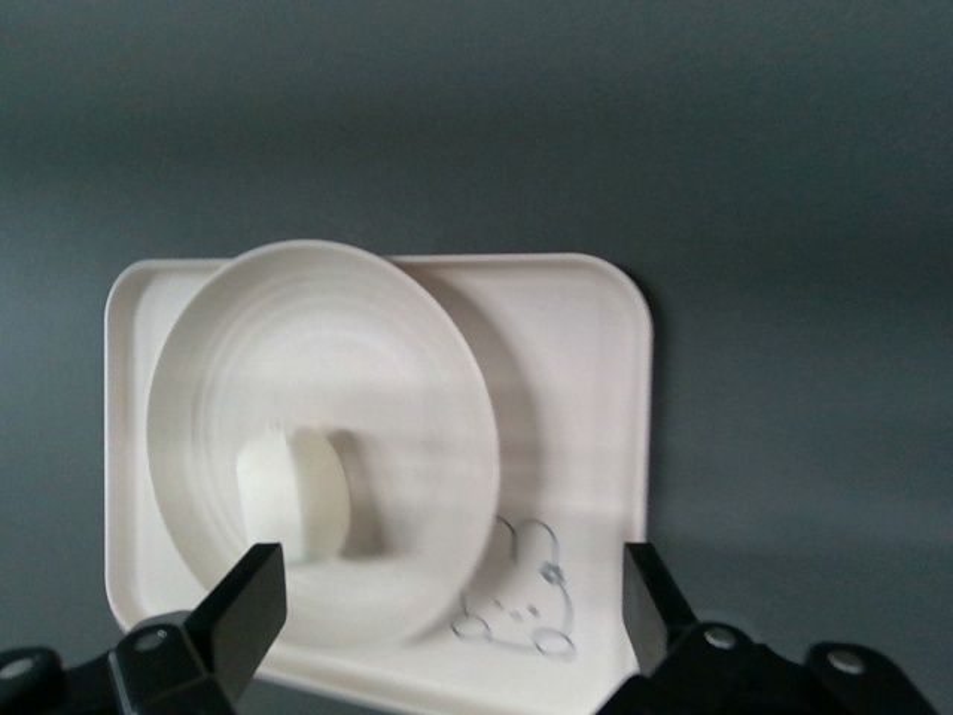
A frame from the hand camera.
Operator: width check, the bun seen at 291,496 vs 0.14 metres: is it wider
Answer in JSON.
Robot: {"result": false}
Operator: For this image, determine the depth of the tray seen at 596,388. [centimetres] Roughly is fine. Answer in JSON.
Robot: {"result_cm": 26}
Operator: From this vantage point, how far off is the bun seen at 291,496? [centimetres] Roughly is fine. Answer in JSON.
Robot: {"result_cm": 30}
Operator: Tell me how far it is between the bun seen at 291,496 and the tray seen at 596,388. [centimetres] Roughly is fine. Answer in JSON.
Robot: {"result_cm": 17}
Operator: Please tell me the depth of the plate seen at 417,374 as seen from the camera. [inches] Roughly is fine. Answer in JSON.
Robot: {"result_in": 11}
